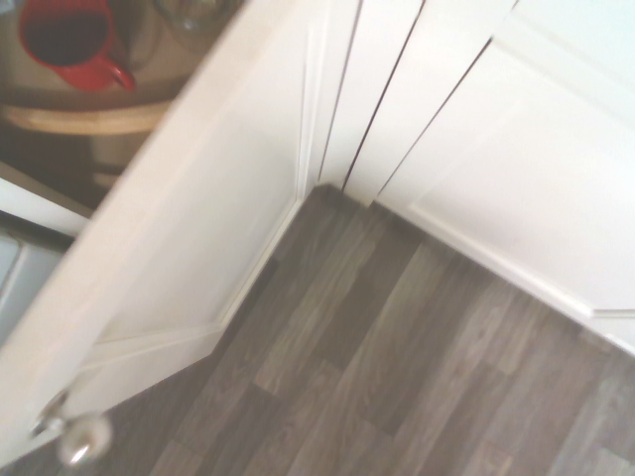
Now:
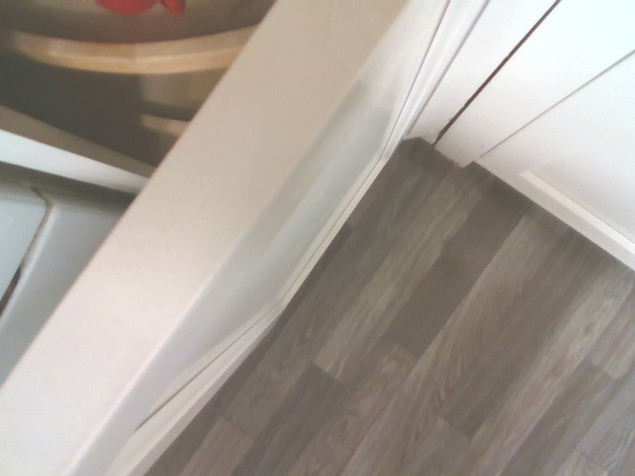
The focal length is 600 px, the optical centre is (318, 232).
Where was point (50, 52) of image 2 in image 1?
[32, 119]
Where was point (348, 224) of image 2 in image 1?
[277, 259]
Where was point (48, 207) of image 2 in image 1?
[20, 247]
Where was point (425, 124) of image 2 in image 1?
[330, 171]
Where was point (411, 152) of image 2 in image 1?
[324, 197]
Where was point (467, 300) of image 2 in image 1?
[381, 317]
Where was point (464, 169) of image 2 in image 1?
[369, 208]
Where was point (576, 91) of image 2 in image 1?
[422, 134]
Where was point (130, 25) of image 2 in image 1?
[93, 98]
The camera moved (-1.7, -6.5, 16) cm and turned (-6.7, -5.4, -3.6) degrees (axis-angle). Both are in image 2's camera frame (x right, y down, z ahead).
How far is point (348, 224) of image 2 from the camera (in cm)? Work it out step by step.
Same point in image 1: (277, 259)
Lens distortion: small
Without the rotation = (277, 259) rotated by (6.7, 5.4, 3.6) degrees = (334, 188)
Parallax in y = 188 - 224 = -36 px
Pixels from centre = 188 - 232 = -44 px
Depth = (focal length · move down - pixels from centre · move ahead) / parallax = (600 · (-6.5) - (-44) · 16) / (-36) = (-3900 - (-704)) / (-36) = -3196 / (-36) = 88.8 cm
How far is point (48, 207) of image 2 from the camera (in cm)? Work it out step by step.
Same point in image 1: (20, 247)
Lens distortion: small
Without the rotation = (20, 247) rotated by (6.7, 5.4, 3.6) degrees = (88, 161)
Parallax in y = 161 - 207 = -46 px
Pixels from centre = 161 - 232 = -71 px
Depth = (focal length · move down - pixels from centre · move ahead) / parallax = (600 · (-6.5) - (-71) · 16) / (-46) = (-3900 - (-1136)) / (-46) = -2764 / (-46) = 60.1 cm
